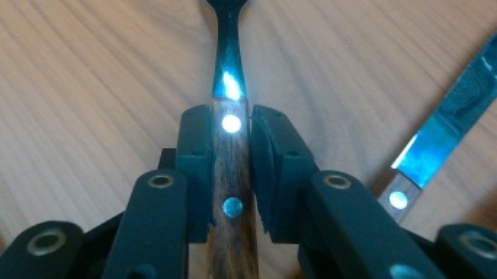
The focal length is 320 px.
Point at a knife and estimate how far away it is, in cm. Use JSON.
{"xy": [477, 87], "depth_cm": 12.3}
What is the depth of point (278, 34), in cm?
13.4
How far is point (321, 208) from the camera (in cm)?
6.4
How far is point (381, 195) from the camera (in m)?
0.111
